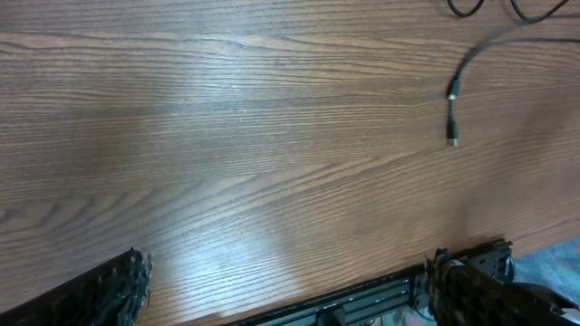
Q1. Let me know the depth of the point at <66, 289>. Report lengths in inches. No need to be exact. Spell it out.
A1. Three inches.

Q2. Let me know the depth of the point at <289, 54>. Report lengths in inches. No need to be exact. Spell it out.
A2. Fourteen inches.

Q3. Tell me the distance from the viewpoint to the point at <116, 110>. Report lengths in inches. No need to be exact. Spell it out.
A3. Twelve inches.

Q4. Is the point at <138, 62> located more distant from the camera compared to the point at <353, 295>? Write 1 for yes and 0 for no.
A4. 0

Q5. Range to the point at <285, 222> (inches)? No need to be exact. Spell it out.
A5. Sixteen inches.

